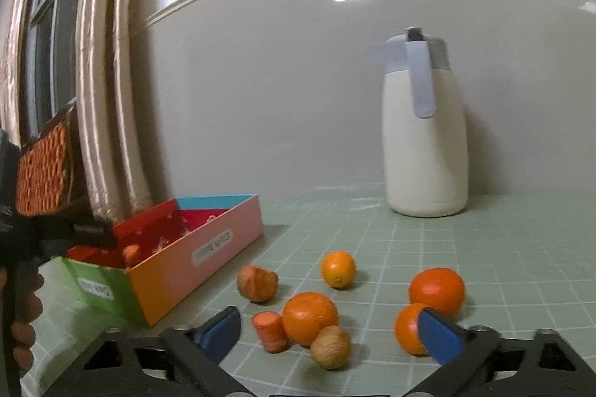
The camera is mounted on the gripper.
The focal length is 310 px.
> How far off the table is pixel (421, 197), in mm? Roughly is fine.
30 millimeters
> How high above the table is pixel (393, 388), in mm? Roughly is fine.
0 millimeters
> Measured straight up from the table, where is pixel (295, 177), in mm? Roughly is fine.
38 millimeters
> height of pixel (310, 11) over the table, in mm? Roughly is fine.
380 millimeters
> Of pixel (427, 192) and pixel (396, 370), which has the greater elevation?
pixel (427, 192)
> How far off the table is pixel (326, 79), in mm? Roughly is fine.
228 millimeters
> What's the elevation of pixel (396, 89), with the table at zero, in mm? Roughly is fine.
181 millimeters
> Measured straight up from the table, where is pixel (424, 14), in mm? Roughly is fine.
339 millimeters
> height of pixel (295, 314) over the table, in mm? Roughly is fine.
29 millimeters
